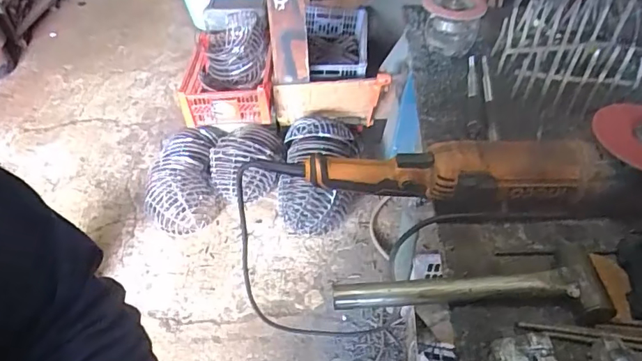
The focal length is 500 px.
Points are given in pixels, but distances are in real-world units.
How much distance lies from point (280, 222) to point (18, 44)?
5.453 ft

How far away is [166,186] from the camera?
5.493 feet

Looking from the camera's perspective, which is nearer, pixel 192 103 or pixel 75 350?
pixel 75 350

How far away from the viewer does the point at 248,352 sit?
136.9cm

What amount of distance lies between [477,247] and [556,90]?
27.2 centimetres

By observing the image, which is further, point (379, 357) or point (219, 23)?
point (219, 23)

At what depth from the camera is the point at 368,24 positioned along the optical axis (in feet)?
6.775

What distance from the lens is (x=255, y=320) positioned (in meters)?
1.439

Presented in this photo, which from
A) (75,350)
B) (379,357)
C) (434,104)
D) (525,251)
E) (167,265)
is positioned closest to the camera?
(75,350)

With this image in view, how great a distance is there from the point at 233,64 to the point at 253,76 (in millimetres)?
144

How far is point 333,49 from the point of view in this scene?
2.227 meters

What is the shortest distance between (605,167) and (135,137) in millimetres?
1869

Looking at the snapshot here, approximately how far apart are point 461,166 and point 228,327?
3.603ft

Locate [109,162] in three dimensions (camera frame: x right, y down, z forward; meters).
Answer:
(-0.814, -0.069, 1.902)

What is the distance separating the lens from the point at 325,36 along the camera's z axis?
7.139 ft

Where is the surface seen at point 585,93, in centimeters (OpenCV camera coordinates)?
(33.6, -11.1, 63.3)

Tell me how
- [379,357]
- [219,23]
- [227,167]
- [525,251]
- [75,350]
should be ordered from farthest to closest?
[219,23] > [227,167] > [379,357] > [525,251] > [75,350]

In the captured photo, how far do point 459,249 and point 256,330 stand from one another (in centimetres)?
102.0

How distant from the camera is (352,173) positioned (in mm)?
505

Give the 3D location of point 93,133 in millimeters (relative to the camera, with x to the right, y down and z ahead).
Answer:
(-935, -194, 2035)

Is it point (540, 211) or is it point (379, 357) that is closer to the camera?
point (540, 211)

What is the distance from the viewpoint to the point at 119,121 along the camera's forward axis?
2092 millimetres

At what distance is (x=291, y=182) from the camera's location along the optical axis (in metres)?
1.574
